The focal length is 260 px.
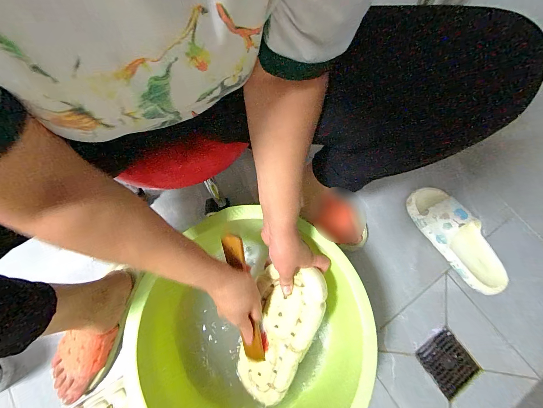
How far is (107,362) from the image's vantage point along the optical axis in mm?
507

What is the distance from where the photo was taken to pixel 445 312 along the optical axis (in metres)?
0.586

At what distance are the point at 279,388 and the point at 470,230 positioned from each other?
52.2 cm

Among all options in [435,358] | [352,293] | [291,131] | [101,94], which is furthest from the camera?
[435,358]

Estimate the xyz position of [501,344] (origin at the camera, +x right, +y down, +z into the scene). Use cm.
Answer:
(49.2, 29.9, 56.7)

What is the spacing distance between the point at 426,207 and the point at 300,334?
417 millimetres

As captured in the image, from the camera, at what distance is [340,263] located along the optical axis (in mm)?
441

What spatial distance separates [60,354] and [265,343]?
389 millimetres

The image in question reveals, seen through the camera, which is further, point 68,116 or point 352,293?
point 352,293

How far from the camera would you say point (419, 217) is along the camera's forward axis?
615 mm

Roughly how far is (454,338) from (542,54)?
57.1 cm

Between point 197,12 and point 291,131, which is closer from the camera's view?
point 197,12

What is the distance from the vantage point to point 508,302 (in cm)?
68.2

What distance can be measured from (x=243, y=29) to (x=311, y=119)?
139 millimetres

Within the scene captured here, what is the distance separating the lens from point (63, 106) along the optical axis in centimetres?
16.7

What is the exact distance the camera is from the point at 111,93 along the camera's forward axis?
176 mm

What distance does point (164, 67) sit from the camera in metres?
0.172

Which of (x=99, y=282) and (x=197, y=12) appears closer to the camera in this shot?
(x=197, y=12)

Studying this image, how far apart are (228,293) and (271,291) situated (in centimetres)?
9.9

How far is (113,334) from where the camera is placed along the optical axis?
503 mm

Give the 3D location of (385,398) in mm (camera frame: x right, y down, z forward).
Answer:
(225, 386, 526)

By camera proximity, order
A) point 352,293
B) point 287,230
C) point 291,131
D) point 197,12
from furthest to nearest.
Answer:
point 352,293
point 287,230
point 291,131
point 197,12

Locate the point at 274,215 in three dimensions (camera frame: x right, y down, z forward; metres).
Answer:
(0.004, 0.016, 0.357)
